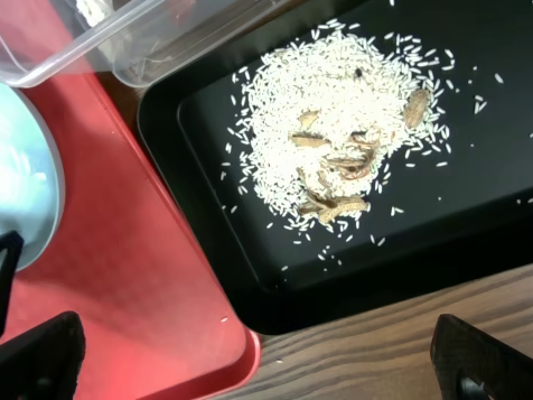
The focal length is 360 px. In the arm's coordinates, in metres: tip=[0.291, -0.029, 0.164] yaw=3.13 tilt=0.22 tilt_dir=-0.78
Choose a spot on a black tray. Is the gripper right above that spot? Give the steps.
Black tray: at (460, 238)
Going straight down, the gripper lands at: (296, 182)
Error right in the picture ≈ 0.112 m
Error up in the picture ≈ -0.035 m
Picture right, in the arm's axes = (cos(yaw), sin(yaw)) = (cos(3.13), sin(3.13)) = (-1.000, 0.012)
Picture up, in the arm's axes = (-sin(yaw), cos(yaw)) = (-0.012, -1.000)
Move = error right × picture right + error up × picture up = 0.112 × (-1.000, 0.012) + (-0.035) × (-0.012, -1.000) = (-0.112, 0.036) m
Goal = tip + move = (0.291, -0.029) + (-0.112, 0.036) = (0.179, 0.007) m
Distance to move = √((-0.112)² + 0.036²) = 0.118 m
Lined up (within 0.02 m)? 0.118 ≥ 0.02, so no
